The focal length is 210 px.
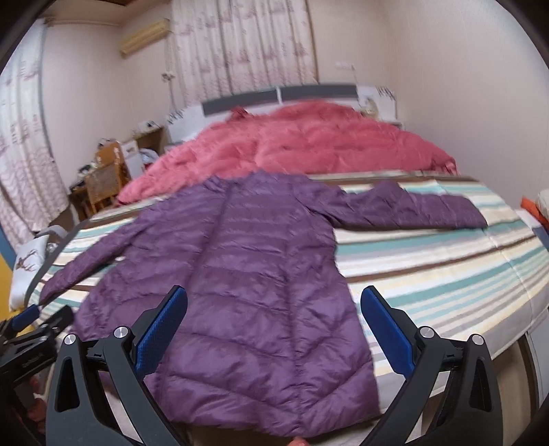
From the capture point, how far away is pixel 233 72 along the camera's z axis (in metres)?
1.91

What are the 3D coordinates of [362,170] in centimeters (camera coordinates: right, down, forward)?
(30.8, -21.0, 68.3)

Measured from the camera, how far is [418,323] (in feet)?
0.62

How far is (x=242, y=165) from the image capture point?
76.6 cm

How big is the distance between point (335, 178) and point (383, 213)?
0.21 meters

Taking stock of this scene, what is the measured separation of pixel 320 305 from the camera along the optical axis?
0.637ft

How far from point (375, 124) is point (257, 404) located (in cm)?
132.2

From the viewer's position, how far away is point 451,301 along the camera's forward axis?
196 mm

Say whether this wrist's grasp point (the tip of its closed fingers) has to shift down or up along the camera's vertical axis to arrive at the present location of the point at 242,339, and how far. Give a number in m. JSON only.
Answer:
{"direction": "down", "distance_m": 0.062}

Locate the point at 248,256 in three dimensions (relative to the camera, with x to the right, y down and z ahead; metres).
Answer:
(-0.035, 0.034, 0.279)

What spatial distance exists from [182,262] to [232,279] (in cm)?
10.3

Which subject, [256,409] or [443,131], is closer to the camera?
[256,409]

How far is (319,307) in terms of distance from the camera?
19.3 centimetres

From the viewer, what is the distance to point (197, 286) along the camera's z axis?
244 millimetres

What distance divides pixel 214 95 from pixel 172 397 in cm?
269.0

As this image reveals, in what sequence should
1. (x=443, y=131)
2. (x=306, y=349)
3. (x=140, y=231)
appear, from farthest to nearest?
1. (x=443, y=131)
2. (x=140, y=231)
3. (x=306, y=349)

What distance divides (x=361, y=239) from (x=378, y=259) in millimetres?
51

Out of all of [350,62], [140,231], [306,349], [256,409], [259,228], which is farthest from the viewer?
[350,62]

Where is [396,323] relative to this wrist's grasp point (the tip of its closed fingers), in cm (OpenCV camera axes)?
(5.0, 0.2, -5.7)

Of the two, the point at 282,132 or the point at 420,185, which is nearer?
the point at 420,185

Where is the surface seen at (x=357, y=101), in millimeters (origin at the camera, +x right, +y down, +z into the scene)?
(947, -1489, 1989)

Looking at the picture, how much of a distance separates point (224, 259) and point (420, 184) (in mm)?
506

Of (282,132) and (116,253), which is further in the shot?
(282,132)

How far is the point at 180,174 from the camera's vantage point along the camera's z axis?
0.78 metres

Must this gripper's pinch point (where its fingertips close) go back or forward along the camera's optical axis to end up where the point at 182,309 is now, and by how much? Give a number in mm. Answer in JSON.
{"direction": "back", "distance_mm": 30}

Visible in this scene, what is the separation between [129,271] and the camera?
29.8 cm

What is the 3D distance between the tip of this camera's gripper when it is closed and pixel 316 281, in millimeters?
108
